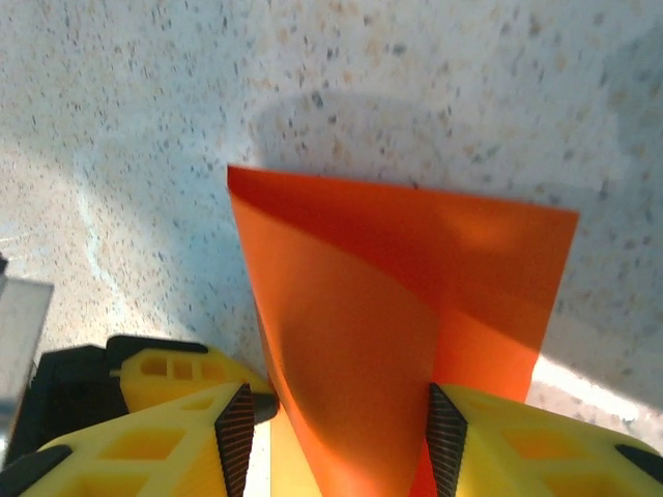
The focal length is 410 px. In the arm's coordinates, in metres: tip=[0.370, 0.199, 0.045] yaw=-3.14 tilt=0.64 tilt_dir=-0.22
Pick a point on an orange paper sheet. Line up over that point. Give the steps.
Orange paper sheet: at (392, 290)
Going straight down, the gripper lands at: (390, 355)
Error right in the picture: about -0.004 m
Error up in the picture: about 0.016 m
Picture right, in the arm's axes = (cos(yaw), sin(yaw)) = (cos(-3.14), sin(-3.14)) = (-1.000, -0.002)
Picture up, in the arm's axes = (-sin(yaw), cos(yaw)) = (0.002, -1.000)
Move = error right * picture right + error up * picture up = -0.004 * (-1.000, -0.002) + 0.016 * (0.002, -1.000) = (0.004, -0.016) m
Goal = tip + move = (0.370, 0.199) + (0.004, -0.016) = (0.374, 0.183) m
Distance to move = sqrt(0.004^2 + (-0.016)^2) = 0.016 m
Lined up already (within 0.02 m)? 0.016 < 0.02, so yes
